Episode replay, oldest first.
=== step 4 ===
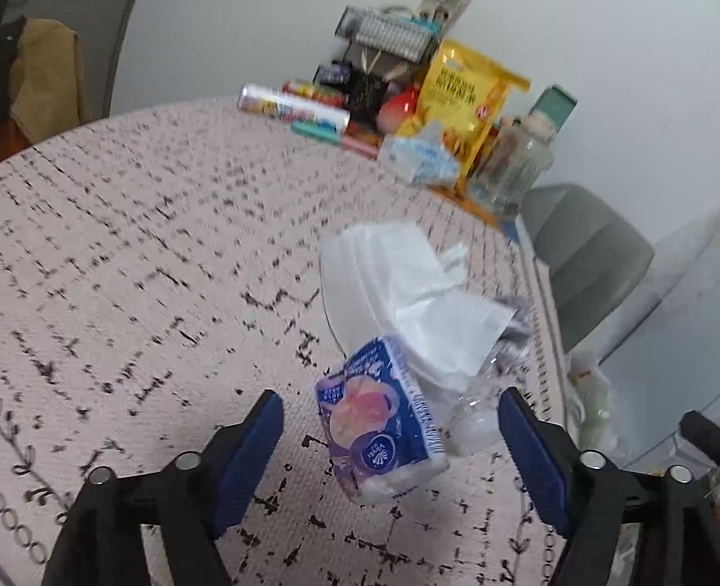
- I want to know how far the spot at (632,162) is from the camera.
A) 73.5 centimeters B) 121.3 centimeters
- A)
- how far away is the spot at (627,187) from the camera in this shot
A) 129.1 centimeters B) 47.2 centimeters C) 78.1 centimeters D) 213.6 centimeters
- C)
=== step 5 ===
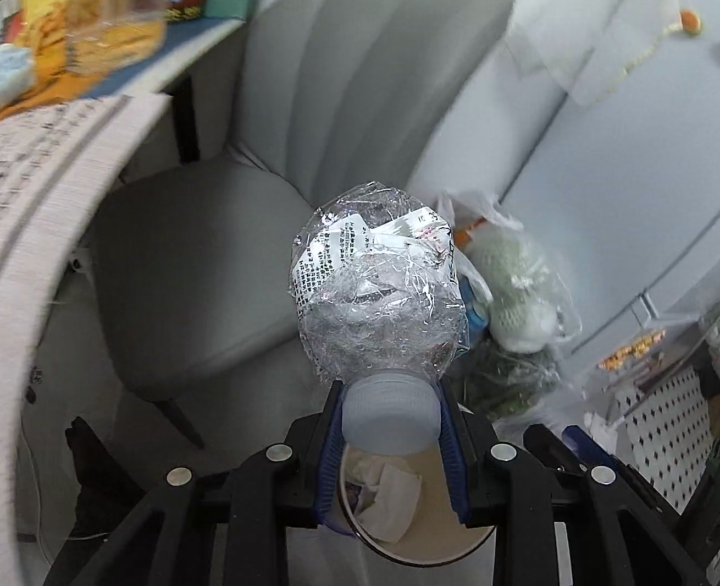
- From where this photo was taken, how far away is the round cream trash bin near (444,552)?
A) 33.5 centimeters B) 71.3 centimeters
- A)
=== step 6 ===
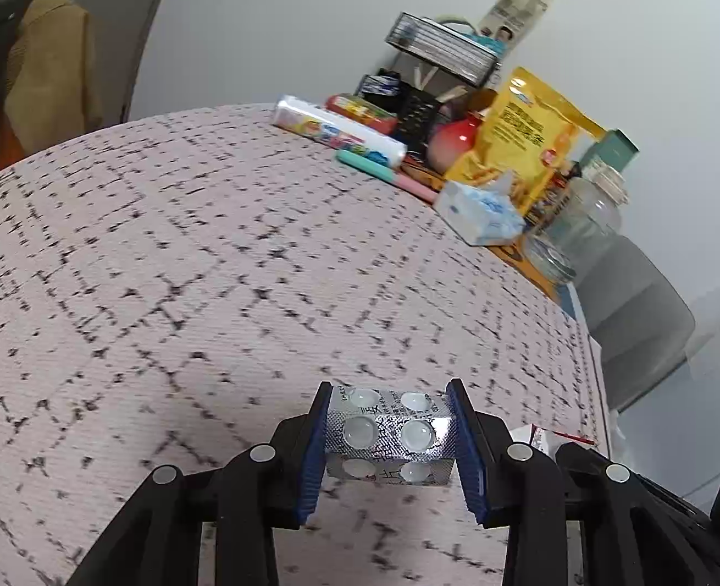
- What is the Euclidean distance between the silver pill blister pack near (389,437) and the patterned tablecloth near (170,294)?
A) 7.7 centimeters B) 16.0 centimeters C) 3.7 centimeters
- B)
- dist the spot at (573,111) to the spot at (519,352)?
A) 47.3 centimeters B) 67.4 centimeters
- A)
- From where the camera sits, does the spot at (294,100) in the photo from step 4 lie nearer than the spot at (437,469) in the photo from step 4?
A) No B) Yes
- A)
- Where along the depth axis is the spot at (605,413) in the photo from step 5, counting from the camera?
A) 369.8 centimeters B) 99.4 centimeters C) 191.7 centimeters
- B)
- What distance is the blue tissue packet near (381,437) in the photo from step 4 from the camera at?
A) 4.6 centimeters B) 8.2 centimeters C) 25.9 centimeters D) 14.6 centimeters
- D)
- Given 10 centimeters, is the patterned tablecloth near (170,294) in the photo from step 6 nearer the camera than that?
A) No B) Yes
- A)
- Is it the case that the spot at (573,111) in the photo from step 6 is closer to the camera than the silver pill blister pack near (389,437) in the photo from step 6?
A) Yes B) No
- B)
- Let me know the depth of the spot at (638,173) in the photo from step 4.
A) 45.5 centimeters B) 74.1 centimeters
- B)
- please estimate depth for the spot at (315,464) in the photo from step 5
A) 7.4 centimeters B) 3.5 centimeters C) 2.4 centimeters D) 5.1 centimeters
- A)
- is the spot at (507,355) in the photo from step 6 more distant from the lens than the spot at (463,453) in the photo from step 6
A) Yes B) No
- A)
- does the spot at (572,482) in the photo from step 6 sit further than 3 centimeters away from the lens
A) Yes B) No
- A)
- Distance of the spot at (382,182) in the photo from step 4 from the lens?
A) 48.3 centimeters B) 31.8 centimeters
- A)
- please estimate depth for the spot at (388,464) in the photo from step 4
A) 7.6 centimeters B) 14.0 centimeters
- B)
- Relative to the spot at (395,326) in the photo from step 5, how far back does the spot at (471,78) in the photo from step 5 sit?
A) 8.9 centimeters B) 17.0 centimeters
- B)
